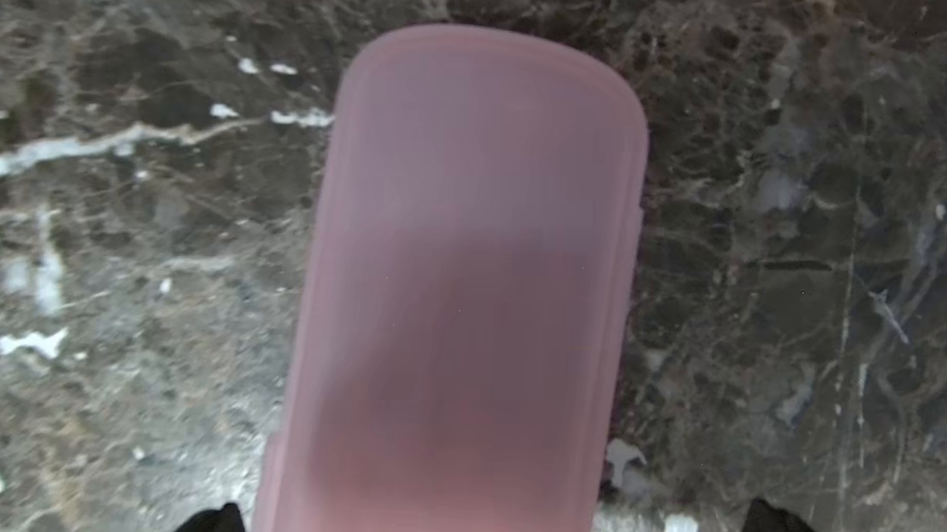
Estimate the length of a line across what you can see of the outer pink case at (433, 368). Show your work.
Actual size ≈ 8.4 cm
Edge pixels: (296, 345), (612, 398)
Size in pixels = √((612 - 296)² + (398 - 345)²) = 320 px
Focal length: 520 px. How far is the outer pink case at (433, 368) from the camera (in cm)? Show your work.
Depth = focal length × actual size / size in pixels = 520 × 8.4 / 320 = 13.7 cm
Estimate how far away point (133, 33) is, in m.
0.140
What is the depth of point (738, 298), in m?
0.136
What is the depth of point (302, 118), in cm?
13.9
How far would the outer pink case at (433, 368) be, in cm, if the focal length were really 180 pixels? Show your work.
Depth = focal length × actual size / size in pixels = 180 × 8.4 / 320 = 4.7 cm
